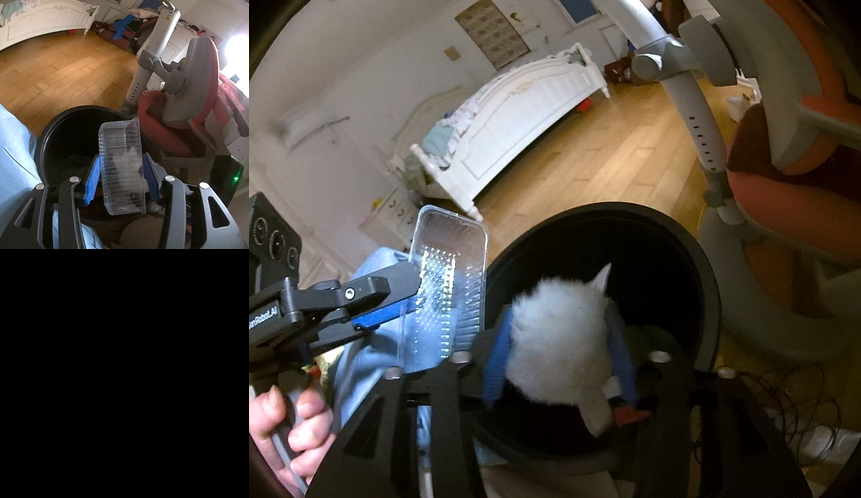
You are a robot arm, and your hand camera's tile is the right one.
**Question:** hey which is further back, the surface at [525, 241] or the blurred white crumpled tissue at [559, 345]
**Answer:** The surface at [525, 241] is the more distant one.

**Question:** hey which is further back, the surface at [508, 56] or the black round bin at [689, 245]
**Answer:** The surface at [508, 56] is the more distant one.

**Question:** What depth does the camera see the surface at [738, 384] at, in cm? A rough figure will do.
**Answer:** 6 centimetres or so.

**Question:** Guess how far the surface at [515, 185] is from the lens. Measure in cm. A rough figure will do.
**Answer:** Somewhere near 169 centimetres.

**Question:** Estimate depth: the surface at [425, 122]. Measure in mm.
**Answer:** That's 2685 millimetres.

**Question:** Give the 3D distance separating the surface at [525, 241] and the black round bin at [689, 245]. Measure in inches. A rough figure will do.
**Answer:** 8 inches

